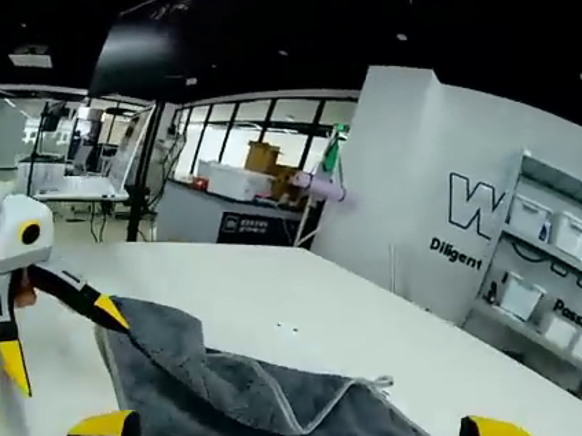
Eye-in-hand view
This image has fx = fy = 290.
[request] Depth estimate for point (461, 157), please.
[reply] 2.121 m, roughly.
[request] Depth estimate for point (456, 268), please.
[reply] 2.026 m, roughly.
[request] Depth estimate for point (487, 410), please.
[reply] 0.343 m, roughly.
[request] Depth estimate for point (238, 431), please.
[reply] 0.231 m, roughly.
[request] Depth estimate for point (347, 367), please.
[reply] 0.407 m, roughly.
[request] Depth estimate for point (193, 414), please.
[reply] 0.234 m, roughly.
